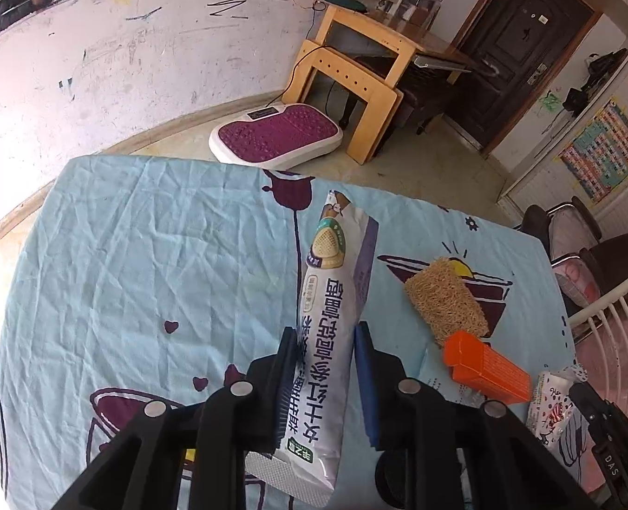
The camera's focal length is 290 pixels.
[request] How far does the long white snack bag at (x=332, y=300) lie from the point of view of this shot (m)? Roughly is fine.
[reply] Close to 0.11 m.
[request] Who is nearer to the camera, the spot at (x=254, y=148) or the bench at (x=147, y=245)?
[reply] The nearer one is the bench at (x=147, y=245).
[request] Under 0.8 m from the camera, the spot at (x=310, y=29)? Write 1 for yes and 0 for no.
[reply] 0
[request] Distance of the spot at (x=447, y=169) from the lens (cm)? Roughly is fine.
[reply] 181 cm.
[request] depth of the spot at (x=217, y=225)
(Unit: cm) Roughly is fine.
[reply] It's about 18 cm away.
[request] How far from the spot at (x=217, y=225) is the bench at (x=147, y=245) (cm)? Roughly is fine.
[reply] About 5 cm apart.
